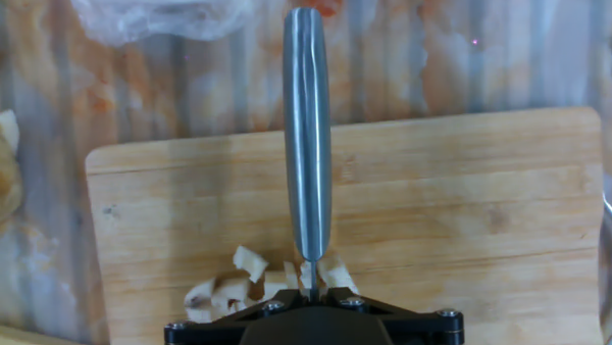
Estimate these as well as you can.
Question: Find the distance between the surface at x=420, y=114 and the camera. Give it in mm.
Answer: 314

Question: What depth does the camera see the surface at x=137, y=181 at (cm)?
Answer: 31.0

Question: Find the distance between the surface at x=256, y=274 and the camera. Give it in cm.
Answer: 29.9

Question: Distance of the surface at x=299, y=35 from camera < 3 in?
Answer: No.

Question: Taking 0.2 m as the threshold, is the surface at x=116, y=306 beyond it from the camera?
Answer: Yes.

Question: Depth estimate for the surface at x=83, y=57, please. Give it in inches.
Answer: 12.6

